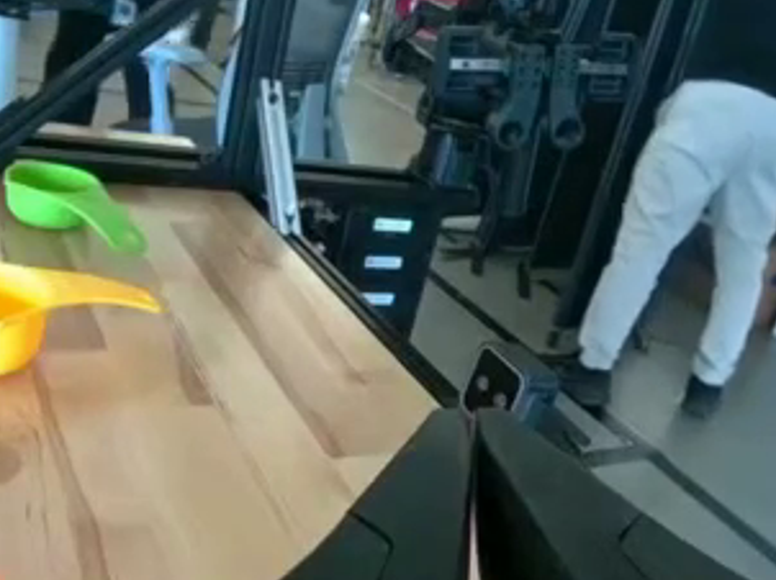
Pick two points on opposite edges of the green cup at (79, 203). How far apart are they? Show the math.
Real size ≈ 9.5 cm
Endpoints: (6, 183), (129, 218)
Apparent size = √((129 − 6)² + (218 − 183)²) = 128 px
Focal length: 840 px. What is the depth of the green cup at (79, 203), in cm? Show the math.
Distance = focal length × real size / apparent size = 840 × 9.5 / 128 = 62.3 cm
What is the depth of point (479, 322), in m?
2.686
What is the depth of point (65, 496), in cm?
36.0
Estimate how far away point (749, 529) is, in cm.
227.9
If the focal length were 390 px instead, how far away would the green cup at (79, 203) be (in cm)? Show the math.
Distance = focal length × real size / apparent size = 390 × 9.5 / 128 = 28.9 cm
